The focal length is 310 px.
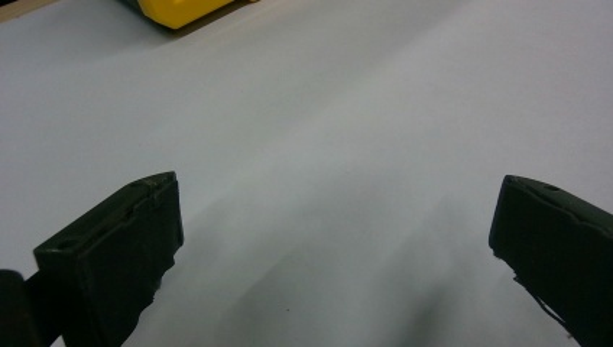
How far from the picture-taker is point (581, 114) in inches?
6.19

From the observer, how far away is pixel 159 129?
0.167m

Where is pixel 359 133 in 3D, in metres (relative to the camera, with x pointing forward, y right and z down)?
(0.158, 0.026, -0.020)

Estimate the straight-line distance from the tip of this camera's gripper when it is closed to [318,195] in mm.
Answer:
25

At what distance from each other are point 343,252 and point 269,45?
14.8 cm

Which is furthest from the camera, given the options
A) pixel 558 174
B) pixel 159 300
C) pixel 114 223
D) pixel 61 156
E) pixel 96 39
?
pixel 96 39

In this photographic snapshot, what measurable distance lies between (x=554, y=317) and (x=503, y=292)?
0.015 metres

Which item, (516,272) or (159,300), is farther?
(159,300)

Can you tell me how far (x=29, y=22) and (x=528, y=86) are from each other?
1.176 ft

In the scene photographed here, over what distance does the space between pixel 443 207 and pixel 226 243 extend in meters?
0.091

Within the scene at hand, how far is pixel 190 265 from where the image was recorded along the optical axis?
12.3cm

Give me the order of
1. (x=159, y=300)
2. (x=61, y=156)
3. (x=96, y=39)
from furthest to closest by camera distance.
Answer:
(x=96, y=39), (x=61, y=156), (x=159, y=300)

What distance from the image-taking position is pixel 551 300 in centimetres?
7.2

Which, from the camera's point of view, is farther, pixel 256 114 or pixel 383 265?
pixel 256 114

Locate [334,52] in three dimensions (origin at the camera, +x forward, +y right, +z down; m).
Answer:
(0.199, 0.018, -0.077)

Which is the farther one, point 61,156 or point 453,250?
point 61,156

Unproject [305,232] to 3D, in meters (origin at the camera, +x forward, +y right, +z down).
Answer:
(0.129, 0.000, 0.024)

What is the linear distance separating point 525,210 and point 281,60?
0.528 ft

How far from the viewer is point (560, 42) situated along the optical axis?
0.631 feet

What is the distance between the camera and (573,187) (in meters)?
0.134

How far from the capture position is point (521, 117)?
0.158m

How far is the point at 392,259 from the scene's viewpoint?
120 millimetres

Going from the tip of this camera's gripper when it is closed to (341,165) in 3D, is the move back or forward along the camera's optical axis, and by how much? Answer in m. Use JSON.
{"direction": "forward", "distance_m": 0.033}

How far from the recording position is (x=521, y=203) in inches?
3.06

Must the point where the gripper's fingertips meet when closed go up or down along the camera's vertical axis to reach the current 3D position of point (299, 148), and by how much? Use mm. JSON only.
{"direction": "up", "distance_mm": 20}

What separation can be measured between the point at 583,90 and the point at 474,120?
66 millimetres

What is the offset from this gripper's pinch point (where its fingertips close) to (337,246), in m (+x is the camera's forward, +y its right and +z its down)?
(0.011, 0.003, 0.021)
